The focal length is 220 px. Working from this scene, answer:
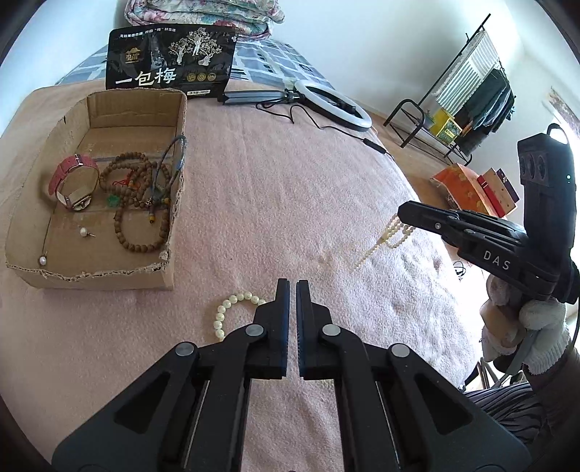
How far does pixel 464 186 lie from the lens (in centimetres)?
126.1

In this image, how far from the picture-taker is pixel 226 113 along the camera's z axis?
0.350 m

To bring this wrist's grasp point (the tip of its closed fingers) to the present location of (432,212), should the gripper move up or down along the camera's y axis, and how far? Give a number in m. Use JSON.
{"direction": "up", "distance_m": 0.048}

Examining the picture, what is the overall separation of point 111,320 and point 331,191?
33.0 cm

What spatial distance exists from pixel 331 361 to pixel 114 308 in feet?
0.609

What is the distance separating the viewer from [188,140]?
0.921 feet

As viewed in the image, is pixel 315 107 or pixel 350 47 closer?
pixel 315 107

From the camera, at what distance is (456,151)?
199.3 centimetres

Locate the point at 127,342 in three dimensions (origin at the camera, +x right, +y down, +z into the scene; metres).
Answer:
(-0.138, 0.095, 0.132)

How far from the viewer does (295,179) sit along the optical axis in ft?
1.055

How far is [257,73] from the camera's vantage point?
546mm

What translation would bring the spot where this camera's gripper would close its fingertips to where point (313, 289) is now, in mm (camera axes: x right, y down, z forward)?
(24, 31, 106)

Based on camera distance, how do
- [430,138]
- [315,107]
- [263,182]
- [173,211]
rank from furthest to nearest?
[430,138] → [315,107] → [263,182] → [173,211]

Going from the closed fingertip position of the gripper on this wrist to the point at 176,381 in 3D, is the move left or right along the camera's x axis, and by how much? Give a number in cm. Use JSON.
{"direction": "left", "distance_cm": 3.3}

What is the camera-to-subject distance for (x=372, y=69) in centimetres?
148.1

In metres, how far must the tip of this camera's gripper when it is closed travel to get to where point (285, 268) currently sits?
0.107

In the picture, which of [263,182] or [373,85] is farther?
[373,85]

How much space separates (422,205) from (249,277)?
17.4cm

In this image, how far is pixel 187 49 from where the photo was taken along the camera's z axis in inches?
9.99

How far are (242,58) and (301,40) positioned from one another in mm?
959

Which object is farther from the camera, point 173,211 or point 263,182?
point 263,182

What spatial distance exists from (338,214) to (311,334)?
255 millimetres

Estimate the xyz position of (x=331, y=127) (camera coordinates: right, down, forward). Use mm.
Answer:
(93, -236, 477)

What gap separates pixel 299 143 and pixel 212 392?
39.3cm

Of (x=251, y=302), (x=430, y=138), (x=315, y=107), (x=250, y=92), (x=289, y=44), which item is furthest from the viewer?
(x=430, y=138)

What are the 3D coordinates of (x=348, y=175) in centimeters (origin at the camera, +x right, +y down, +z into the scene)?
(10.5, -9.7, 38.9)

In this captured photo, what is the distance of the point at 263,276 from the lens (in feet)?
0.726
